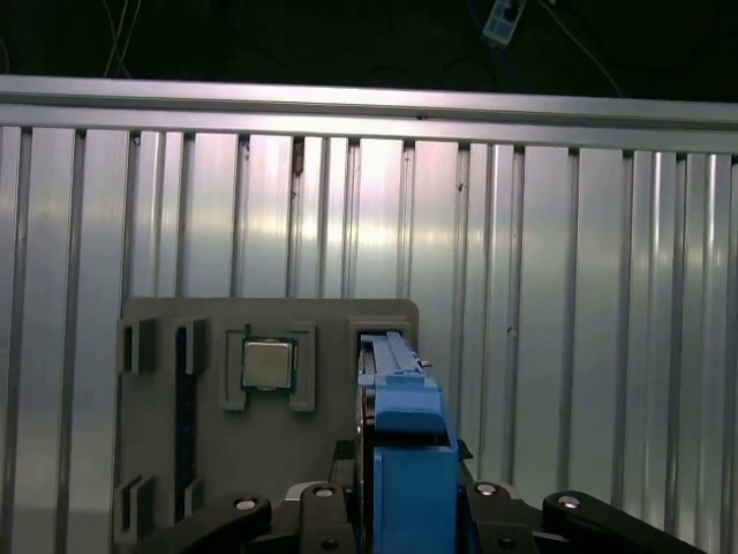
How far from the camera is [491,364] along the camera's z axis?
328 mm

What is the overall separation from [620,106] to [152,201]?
34.7 cm

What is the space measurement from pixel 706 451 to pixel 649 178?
202mm

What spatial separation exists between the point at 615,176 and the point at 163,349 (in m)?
0.346

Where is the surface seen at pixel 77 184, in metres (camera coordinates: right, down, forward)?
(-0.213, -0.073, 0.333)

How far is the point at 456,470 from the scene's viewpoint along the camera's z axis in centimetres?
11.5

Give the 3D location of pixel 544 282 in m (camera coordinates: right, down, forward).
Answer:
(0.128, -0.001, 0.329)

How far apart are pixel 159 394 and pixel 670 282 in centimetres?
37.4

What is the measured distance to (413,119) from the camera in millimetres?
332

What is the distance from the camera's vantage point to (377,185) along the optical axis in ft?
1.083

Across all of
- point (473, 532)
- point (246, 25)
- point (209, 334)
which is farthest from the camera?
point (246, 25)

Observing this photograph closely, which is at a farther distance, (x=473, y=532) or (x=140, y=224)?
(x=140, y=224)

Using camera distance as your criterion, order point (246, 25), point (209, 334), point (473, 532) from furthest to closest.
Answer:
point (246, 25)
point (209, 334)
point (473, 532)

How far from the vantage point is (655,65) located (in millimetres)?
1185

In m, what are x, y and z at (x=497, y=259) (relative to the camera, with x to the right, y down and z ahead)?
(0.094, -0.018, 0.330)

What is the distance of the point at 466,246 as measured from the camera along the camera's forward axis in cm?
33.0

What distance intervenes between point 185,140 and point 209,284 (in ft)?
0.356

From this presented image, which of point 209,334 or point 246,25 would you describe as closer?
point 209,334

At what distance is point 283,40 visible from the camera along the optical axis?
1.178 meters

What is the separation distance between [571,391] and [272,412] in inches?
8.40

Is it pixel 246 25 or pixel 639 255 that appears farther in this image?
pixel 246 25

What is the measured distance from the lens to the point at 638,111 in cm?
32.8

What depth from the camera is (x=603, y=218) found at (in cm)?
33.0
